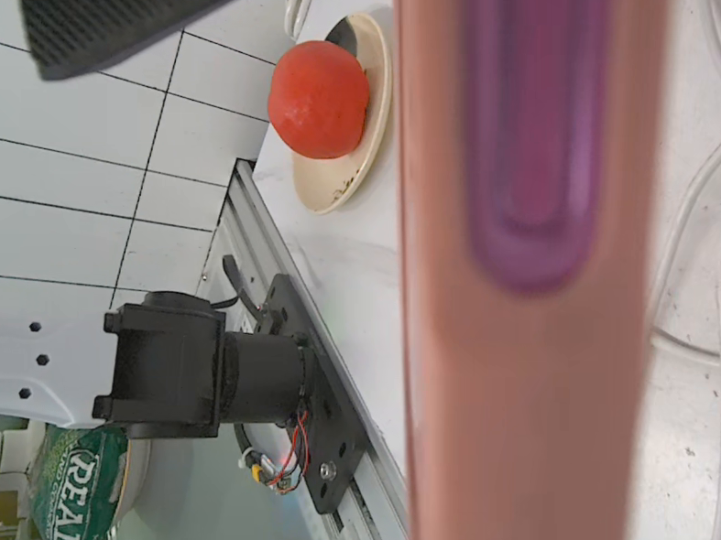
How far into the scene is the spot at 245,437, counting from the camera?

Around 59.5 centimeters.

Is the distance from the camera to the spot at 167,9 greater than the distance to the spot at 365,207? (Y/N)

N.

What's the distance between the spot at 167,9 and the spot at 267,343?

Around 39.9 centimeters.

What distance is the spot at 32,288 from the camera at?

Around 75.1 centimeters.

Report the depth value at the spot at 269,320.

Around 55.7 centimeters.

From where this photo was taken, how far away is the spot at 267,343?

Around 48.4 centimeters.

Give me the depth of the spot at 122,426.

Around 42.0 centimeters.

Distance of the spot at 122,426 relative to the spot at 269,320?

Around 16.2 centimeters.

